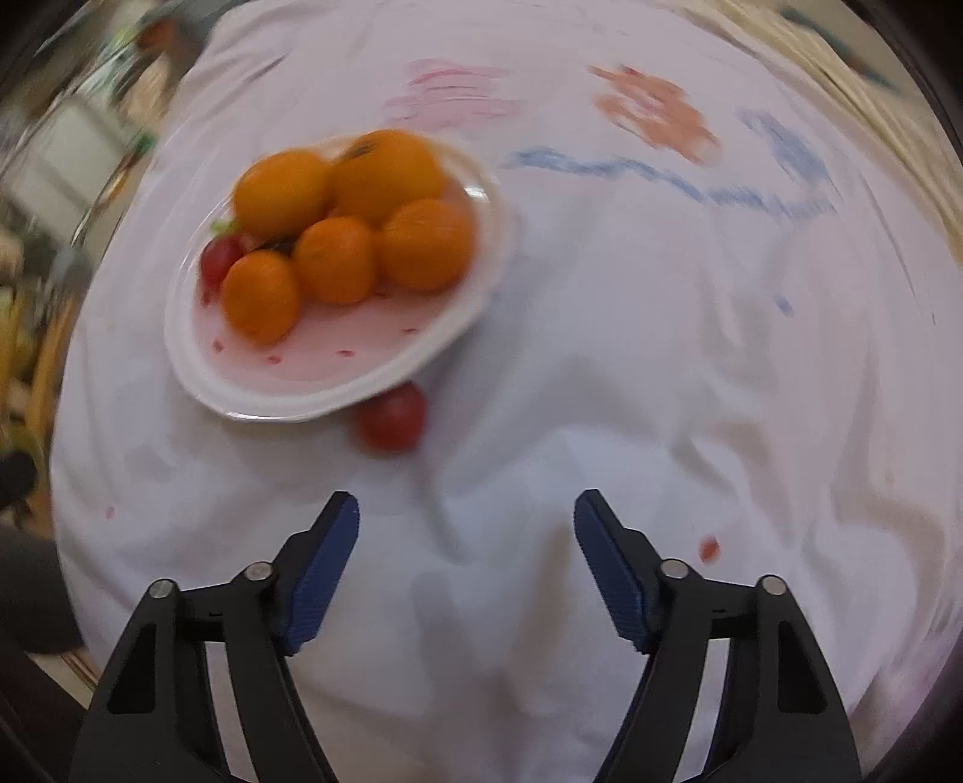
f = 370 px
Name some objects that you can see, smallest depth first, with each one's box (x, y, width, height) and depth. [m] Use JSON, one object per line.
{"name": "red tomato", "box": [352, 382, 74, 71], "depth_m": 0.142}
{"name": "orange fruit", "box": [379, 199, 95, 93], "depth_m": 0.146}
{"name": "orange fruit", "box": [220, 251, 80, 94], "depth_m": 0.146}
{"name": "orange fruit", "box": [332, 129, 113, 97], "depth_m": 0.149}
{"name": "orange fruit", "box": [293, 217, 85, 88], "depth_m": 0.150}
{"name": "orange fruit", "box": [233, 149, 99, 91], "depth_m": 0.155}
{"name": "red tomato", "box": [199, 234, 47, 56], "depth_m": 0.164}
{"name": "white oval plate", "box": [164, 142, 348, 280], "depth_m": 0.168}

